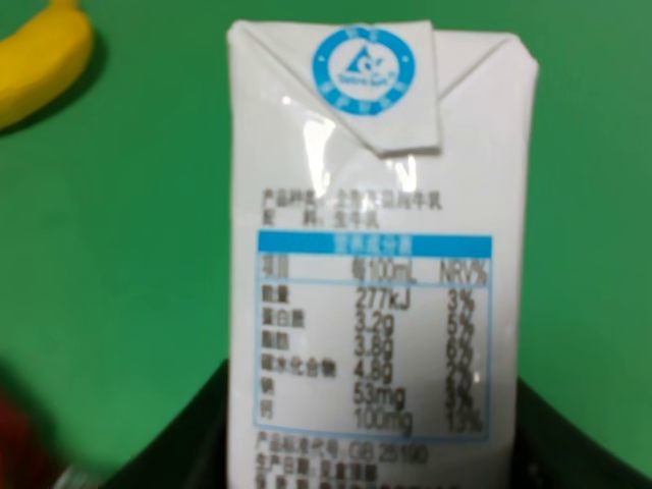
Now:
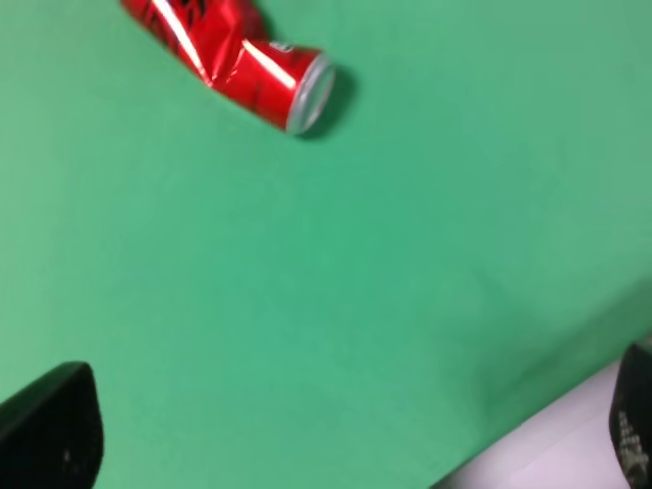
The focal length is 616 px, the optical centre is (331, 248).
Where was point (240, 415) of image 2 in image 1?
out of view
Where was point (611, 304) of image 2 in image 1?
out of view
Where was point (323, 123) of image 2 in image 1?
out of view
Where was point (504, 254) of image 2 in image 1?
out of view
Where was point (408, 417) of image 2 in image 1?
out of view
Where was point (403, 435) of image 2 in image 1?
out of view
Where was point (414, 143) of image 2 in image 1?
out of view
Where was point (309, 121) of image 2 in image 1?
out of view
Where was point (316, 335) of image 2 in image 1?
out of view
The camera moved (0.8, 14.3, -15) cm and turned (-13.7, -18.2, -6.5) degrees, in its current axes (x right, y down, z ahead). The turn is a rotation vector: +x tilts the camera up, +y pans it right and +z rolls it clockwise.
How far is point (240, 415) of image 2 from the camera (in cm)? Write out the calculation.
Match in image 1: out of view, so can't triangulate
Depth ≈ 39.1 cm
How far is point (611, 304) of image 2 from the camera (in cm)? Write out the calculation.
Match in image 1: out of view, so can't triangulate
Depth ≈ 40.5 cm
